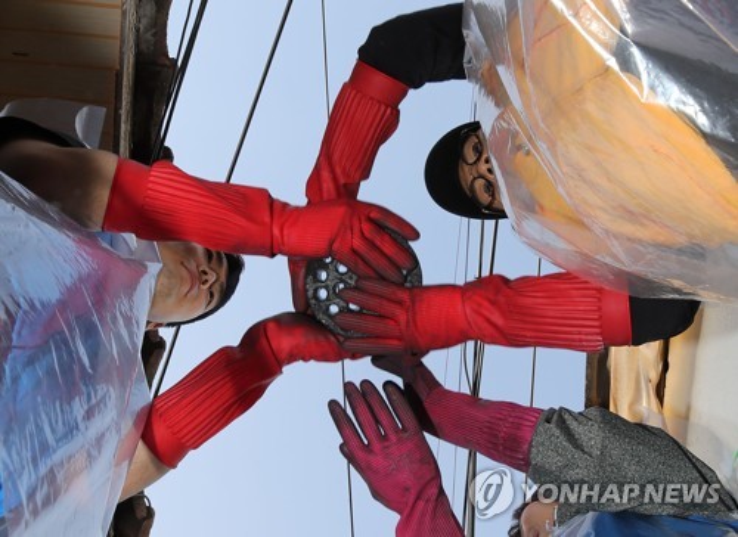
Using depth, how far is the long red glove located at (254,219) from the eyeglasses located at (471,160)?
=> Around 37 centimeters, point to point.
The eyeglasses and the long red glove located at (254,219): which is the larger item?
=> Looks like the long red glove.
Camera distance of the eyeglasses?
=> 196 centimeters, roughly.
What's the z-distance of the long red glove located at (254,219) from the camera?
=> Its depth is about 177 centimeters.
